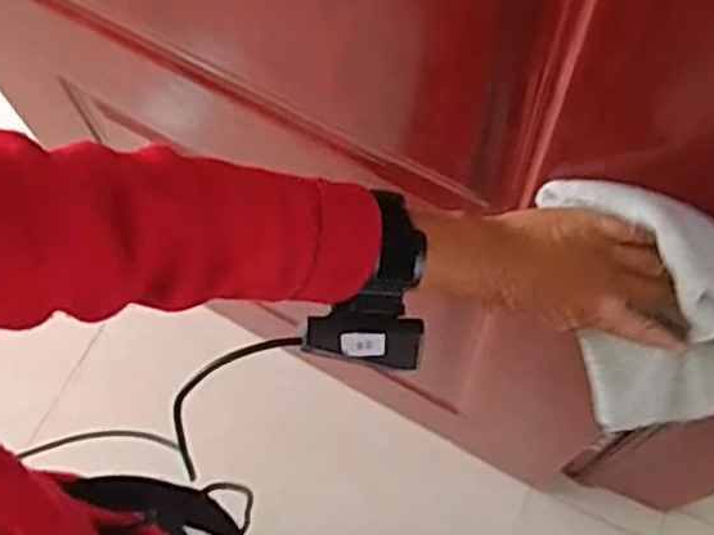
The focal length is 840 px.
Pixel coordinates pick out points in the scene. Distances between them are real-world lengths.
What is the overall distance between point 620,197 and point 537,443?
74.8 centimetres

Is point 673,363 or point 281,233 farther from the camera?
point 673,363

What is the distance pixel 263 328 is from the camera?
51.74 inches

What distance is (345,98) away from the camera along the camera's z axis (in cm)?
59.3

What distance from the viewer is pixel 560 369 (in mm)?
1041

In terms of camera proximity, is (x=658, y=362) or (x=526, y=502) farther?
(x=526, y=502)

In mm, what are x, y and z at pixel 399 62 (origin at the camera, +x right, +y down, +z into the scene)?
(26, -127, 518)

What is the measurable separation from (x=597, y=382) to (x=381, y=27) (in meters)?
0.26

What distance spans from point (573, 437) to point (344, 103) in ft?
2.28

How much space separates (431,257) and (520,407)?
677 millimetres

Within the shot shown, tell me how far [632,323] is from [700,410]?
0.304ft

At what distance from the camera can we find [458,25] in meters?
0.45

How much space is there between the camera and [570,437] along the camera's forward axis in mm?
1122

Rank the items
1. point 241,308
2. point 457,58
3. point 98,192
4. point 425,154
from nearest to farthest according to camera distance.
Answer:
point 98,192
point 457,58
point 425,154
point 241,308

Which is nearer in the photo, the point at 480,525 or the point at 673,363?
the point at 673,363

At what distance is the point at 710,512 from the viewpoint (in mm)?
1449

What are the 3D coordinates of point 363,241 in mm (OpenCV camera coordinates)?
(3, -14, 435)

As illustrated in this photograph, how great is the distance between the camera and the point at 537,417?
1.11 metres

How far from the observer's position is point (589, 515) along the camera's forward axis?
1329 millimetres

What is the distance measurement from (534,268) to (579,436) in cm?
68.6

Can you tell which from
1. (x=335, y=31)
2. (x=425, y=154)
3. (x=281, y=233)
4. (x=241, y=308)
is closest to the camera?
(x=281, y=233)

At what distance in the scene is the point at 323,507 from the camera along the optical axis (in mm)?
1444

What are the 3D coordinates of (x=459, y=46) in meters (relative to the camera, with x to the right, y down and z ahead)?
(0.057, -0.123, 0.464)
